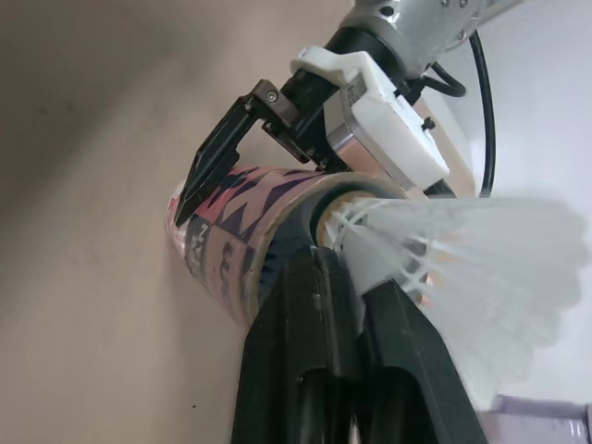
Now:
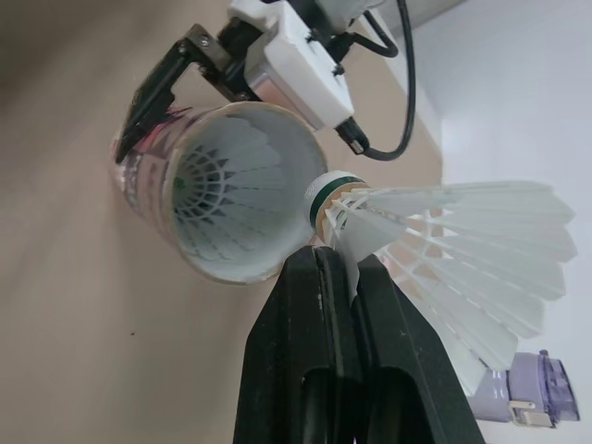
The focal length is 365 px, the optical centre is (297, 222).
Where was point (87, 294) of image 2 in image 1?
[148, 368]
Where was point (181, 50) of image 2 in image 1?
[247, 107]
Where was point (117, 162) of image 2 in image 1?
[177, 225]
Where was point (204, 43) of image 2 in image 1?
[272, 98]
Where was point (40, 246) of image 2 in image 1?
[100, 321]
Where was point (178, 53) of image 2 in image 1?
[244, 110]
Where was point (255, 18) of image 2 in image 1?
[328, 70]
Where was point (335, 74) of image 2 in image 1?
[423, 129]
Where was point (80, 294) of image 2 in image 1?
[141, 369]
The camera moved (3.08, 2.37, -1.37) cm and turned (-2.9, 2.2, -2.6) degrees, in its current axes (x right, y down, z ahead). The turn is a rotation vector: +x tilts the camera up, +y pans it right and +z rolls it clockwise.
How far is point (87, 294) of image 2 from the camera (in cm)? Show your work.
Same point in image 1: (148, 368)
Lens distortion: small
With the camera's turn undone = (148, 368) rotated by (2.9, -2.2, 2.6) degrees = (128, 342)
Shift in y = 342 - 294 = 48 px
Pixels from centre = 342 - 222 = 120 px
Depth = (focal length · move down - pixels from centre · move ahead) / shift = (365 · 2.37 - 120 · (-1.37)) / 48 = (865.05 - (-164.4)) / 48 = 1029.45 / 48 = 21.4 cm
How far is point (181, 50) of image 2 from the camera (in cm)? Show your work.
Same point in image 1: (247, 107)
Lens distortion: small
With the camera's turn undone = (247, 107) rotated by (2.9, -2.2, 2.6) degrees = (237, 83)
Shift in x = 237 - 181 = 56 px
Pixels from centre = 237 - 297 = -60 px
Depth = (focal length · move right - pixels from centre · move ahead) / shift = (365 · 3.08 - (-60) · (-1.37)) / 56 = (1124.2 - 82.2) / 56 = 1042 / 56 = 18.6 cm
